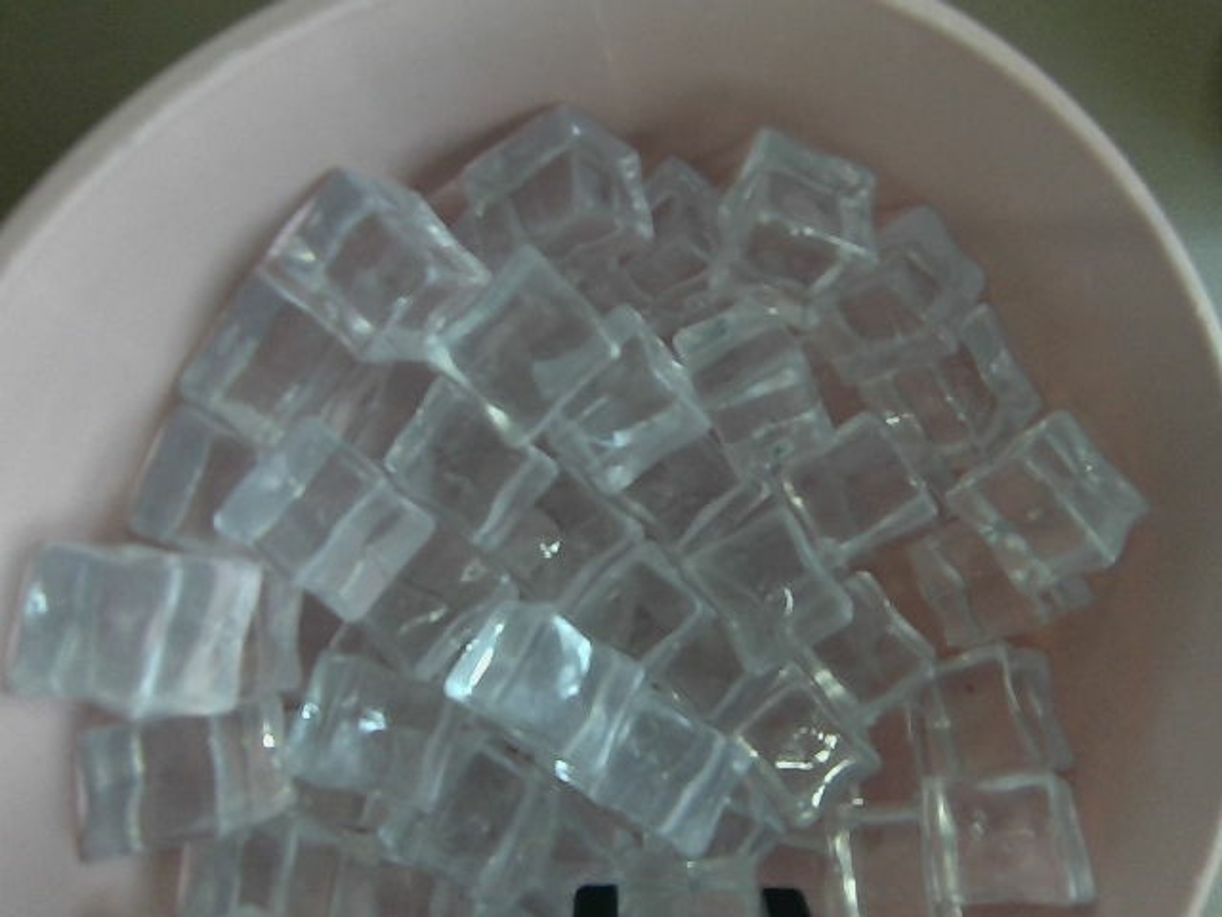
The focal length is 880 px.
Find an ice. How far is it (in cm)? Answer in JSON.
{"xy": [134, 631], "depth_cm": 12.6}
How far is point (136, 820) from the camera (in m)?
0.143
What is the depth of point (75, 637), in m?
0.125
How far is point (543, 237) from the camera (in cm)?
14.9
